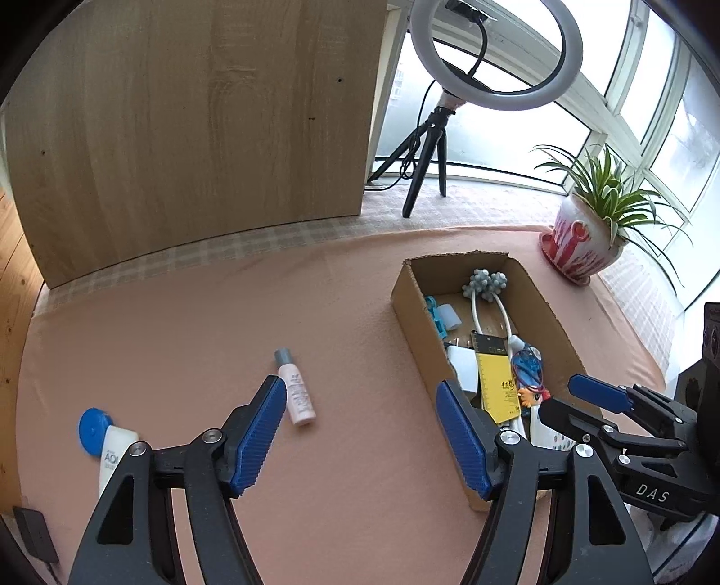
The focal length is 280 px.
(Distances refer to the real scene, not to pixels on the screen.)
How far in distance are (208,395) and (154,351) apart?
85 millimetres

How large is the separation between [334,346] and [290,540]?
192mm

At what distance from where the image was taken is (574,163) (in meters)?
0.33

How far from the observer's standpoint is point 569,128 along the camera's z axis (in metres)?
0.59

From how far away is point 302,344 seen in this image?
0.888ft

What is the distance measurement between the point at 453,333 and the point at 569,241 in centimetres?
32.9

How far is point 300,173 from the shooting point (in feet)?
1.09

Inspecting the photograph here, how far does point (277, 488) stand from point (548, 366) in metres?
0.32

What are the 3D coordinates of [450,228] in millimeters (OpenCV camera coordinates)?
(148, -130, 434)

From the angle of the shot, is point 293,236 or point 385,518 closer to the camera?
point 385,518

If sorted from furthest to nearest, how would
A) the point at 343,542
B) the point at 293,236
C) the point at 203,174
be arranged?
the point at 293,236 > the point at 203,174 > the point at 343,542

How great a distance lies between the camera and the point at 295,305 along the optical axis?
29.6cm

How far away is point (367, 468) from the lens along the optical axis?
210 millimetres

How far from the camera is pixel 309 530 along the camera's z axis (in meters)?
0.17

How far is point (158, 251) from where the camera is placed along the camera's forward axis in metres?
0.31

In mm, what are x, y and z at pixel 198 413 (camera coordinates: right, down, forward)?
(-149, 97, 207)

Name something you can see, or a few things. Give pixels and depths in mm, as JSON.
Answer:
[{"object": "table", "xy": [360, 495], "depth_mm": 194}, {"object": "pink bottle", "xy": [295, 389], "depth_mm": 224}]

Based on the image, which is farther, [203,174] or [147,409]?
[203,174]
